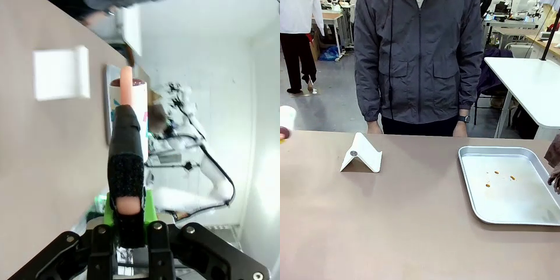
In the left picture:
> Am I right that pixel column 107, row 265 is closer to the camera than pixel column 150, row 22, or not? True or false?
True
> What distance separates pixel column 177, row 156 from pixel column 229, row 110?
174 cm
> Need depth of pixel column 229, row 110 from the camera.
411 cm
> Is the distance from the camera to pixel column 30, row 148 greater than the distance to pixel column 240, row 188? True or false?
False
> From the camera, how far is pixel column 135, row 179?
10 cm
